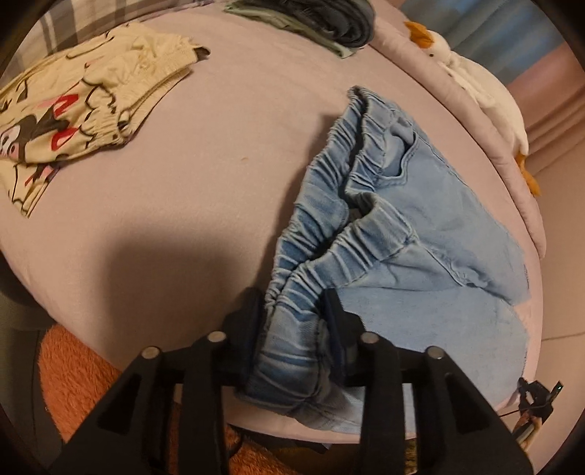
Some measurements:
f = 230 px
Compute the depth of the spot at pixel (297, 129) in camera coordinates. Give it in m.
The spot at pixel (297, 129) sits about 0.166 m away.

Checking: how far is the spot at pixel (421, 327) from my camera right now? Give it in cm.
I'd estimate 14.5 cm.

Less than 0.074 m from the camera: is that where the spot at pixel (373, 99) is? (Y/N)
N

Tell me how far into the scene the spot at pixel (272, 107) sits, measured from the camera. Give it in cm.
Close to 16.4 cm.

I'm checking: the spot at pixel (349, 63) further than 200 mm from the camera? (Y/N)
Y

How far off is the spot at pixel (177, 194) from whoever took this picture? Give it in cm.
Estimated at 11.5 cm.

